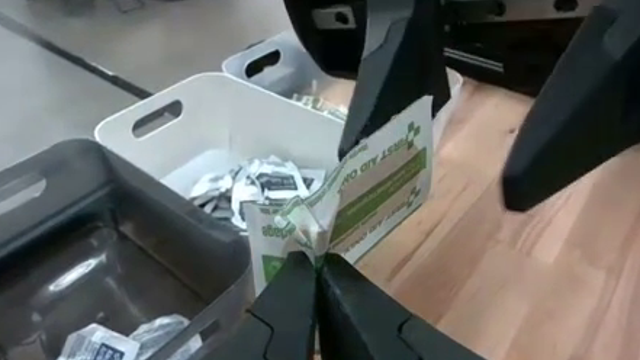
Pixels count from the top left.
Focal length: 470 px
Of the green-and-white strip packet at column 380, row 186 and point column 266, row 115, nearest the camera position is the green-and-white strip packet at column 380, row 186.
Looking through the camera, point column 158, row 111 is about 40 cm away.
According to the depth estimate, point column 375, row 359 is 6 cm from the camera.
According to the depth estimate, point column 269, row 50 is 50 cm from the camera.
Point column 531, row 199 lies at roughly 10 cm from the camera.
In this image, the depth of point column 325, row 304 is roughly 9 cm.
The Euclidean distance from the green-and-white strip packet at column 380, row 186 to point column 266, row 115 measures 31 cm.
